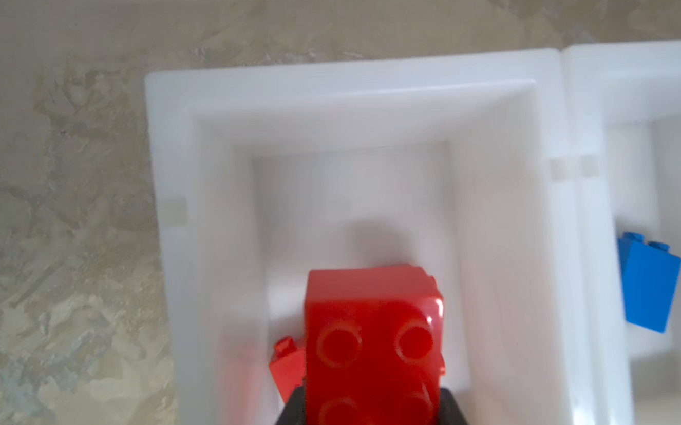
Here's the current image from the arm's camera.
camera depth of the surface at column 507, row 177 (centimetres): 12
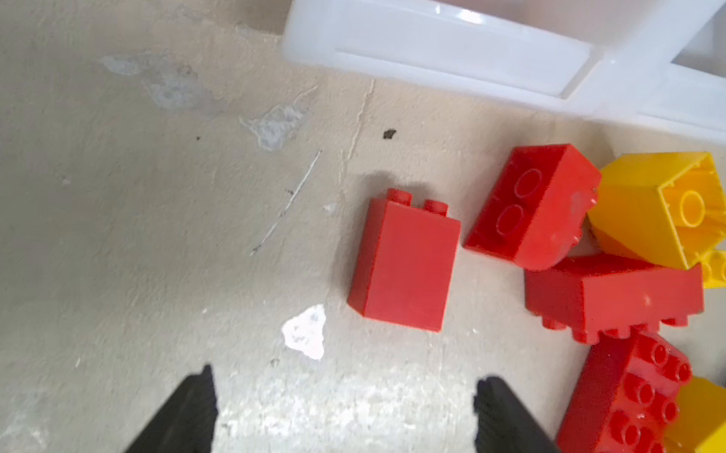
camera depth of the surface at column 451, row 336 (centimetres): 20
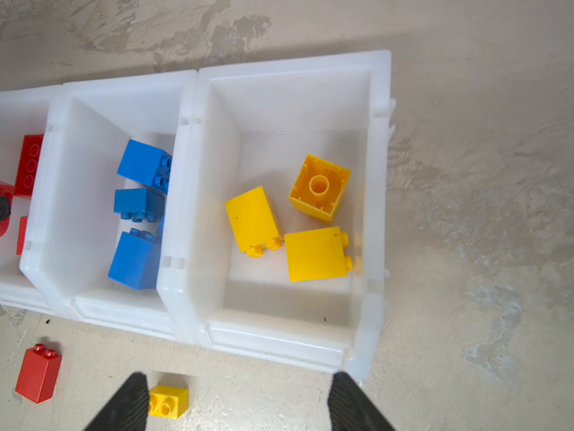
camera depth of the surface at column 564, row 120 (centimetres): 24
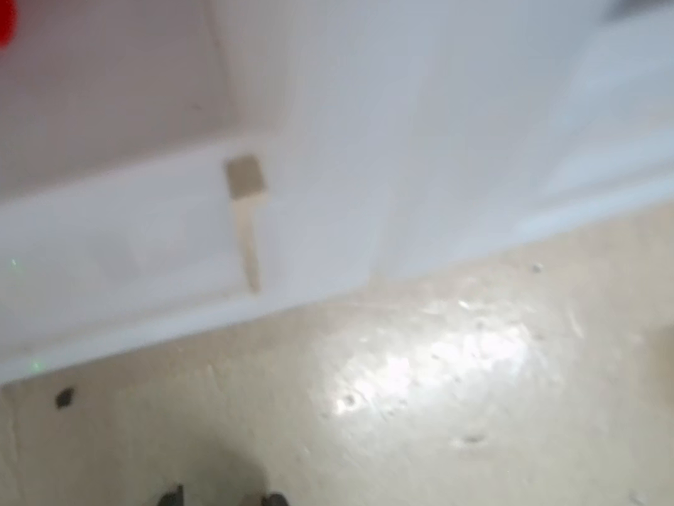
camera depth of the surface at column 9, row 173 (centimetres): 7
